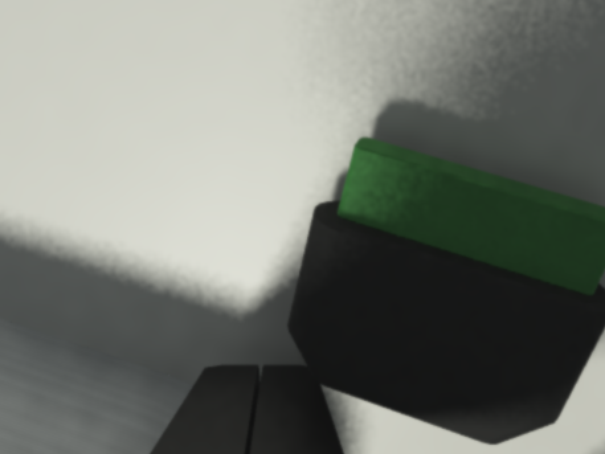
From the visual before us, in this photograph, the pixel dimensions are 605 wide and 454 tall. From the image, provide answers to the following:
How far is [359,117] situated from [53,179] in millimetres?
46

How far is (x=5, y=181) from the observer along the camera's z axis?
0.294 feet

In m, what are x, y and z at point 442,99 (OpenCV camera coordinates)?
(0.016, -0.014, 0.066)

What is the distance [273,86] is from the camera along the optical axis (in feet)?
0.235

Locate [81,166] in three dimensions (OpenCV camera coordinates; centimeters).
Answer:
(-3.1, -0.9, 8.5)

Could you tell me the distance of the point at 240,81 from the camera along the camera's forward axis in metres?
0.073

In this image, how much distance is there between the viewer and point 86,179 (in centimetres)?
8.5

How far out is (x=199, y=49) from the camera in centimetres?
7.3

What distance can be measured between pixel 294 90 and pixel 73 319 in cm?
5.4

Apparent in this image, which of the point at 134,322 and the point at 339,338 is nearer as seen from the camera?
the point at 339,338

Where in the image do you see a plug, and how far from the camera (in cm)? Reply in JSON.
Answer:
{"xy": [453, 293], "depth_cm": 6.6}

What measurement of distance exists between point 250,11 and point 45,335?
0.210 feet

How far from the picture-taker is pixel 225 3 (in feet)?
0.228

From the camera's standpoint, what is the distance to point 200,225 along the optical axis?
0.272 feet

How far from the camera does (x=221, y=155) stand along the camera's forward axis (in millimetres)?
77

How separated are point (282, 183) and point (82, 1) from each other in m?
0.033
